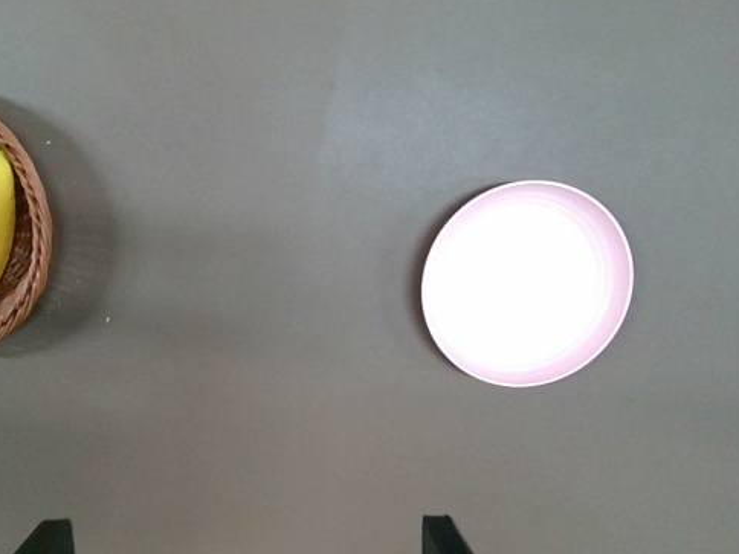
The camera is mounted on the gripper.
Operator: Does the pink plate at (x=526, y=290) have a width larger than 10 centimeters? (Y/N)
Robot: Y
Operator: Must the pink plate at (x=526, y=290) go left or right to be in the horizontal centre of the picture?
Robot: left
